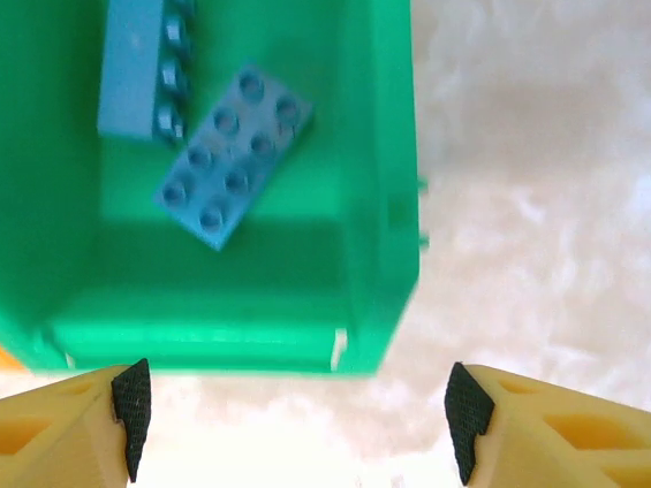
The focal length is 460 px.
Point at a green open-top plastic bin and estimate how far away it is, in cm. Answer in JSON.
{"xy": [52, 245], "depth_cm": 15.1}
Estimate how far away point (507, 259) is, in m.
0.184
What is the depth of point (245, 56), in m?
0.185
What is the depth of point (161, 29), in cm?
15.6
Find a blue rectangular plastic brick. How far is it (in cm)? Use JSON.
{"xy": [239, 145], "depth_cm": 16.6}
